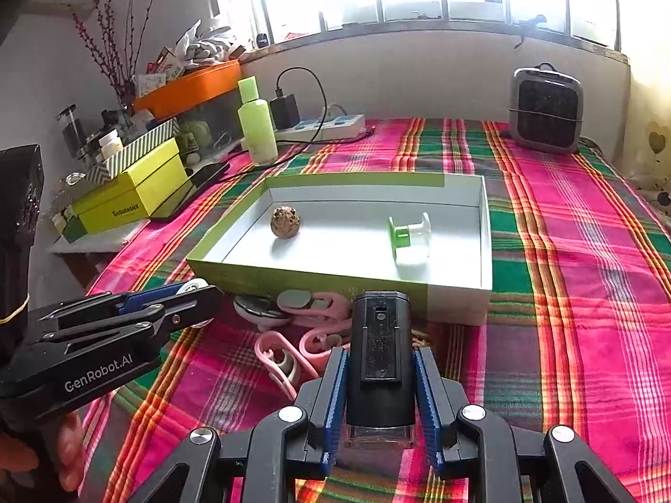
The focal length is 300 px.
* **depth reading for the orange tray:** 17.8 inches
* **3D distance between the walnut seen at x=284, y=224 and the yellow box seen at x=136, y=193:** 14.0 inches
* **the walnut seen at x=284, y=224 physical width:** 1.1 inches
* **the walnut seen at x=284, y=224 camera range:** 10.4 inches
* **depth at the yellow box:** 14.5 inches
